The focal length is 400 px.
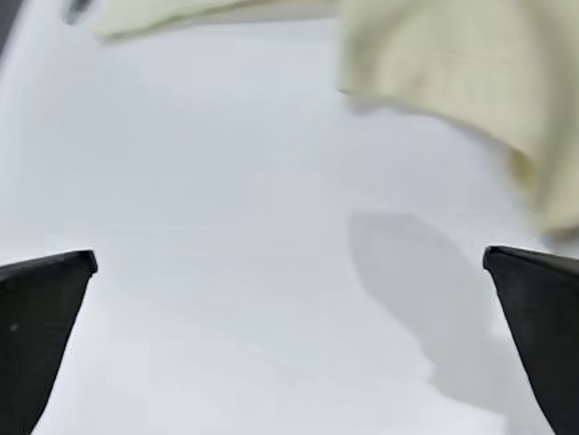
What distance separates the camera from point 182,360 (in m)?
0.20

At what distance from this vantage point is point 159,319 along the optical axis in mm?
222

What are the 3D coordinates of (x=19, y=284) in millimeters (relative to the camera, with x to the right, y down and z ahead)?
(-51, 13, 79)

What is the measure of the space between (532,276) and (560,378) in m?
0.02

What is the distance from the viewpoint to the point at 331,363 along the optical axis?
0.506 feet

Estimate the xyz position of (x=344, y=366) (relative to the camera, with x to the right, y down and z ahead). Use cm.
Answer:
(2.1, 5.8, 15.1)

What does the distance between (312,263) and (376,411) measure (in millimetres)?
65

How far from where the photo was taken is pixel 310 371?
15.9 centimetres

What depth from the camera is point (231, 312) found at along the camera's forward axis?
195mm

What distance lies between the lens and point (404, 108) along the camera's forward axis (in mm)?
164

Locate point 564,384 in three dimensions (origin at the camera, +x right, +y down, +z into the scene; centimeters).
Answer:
(4.9, 3.0, 6.6)

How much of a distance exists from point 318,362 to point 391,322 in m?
0.04

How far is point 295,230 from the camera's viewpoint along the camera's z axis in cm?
18.4

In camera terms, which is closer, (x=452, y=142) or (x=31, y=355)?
(x=31, y=355)

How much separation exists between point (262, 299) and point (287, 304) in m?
0.02

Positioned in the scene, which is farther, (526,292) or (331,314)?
(331,314)

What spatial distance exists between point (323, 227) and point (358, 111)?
0.173ft

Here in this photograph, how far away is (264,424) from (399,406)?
0.202ft

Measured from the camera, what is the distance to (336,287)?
0.16 meters

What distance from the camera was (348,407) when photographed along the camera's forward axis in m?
0.14
